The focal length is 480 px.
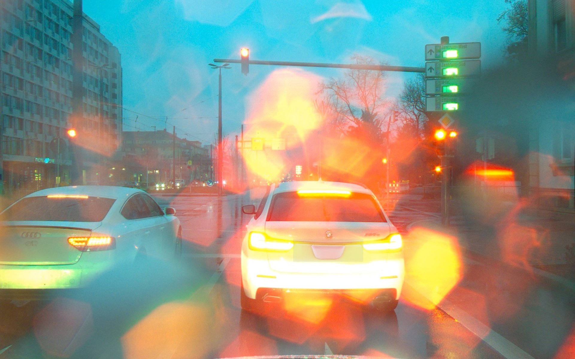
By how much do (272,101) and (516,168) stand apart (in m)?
54.9

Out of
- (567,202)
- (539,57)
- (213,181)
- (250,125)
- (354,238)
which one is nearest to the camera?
(354,238)

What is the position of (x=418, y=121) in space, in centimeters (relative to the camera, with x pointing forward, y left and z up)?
(1663, -434, 180)

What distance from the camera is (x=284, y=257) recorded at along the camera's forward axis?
4.84 meters

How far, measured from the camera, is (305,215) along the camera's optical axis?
4.86m

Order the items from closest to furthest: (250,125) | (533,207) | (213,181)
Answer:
(533,207)
(213,181)
(250,125)

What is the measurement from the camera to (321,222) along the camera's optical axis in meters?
4.88

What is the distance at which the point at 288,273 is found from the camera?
15.8 ft

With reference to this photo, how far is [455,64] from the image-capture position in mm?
16231

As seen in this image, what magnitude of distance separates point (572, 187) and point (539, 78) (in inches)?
144

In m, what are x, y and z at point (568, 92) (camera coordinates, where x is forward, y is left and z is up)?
(16.26, -9.28, 2.71)

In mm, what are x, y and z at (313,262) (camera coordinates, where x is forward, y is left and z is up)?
(4838, -212, -817)

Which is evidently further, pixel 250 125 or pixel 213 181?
pixel 250 125

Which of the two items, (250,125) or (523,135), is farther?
(250,125)

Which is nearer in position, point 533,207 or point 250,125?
point 533,207

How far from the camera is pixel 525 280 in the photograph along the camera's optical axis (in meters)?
7.84

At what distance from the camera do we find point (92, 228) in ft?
16.9

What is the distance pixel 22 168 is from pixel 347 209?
6336 centimetres

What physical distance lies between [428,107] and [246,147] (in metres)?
53.9

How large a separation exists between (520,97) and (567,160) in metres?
3.04

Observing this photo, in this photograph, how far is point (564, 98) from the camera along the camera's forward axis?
1649 cm

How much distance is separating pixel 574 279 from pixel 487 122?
980 centimetres

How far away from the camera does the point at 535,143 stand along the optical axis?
15.6m
